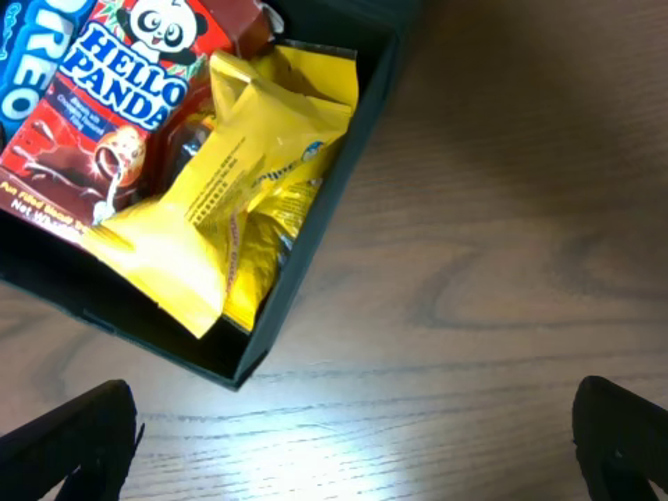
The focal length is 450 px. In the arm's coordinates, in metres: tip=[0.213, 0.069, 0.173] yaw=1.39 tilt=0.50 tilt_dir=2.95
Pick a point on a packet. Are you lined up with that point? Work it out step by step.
Packet: pixel (166, 242)
Spot straight below the gripper: (347, 326)
Gap right in the image ≈ -0.079 m
Gap up in the image ≈ 0.044 m
Image right, in the arm's axes = (cos(yaw), sin(yaw)) = (cos(1.39), sin(1.39)) = (0.180, 0.984)
Image up, in the arm's axes = (-sin(yaw), cos(yaw)) = (-0.984, 0.180)
Move = gap right · image right + gap up · image up = -0.079 · (0.180, 0.984) + 0.044 · (-0.984, 0.180) = (-0.058, -0.070) m
New position = tip + move = (0.213, 0.069) + (-0.058, -0.070) = (0.155, -0.001) m
Length of the move = √((-0.058)² + (-0.070)²) = 0.091 m
Lined up (within 0.02 m)? 0.091 ≥ 0.02, so no
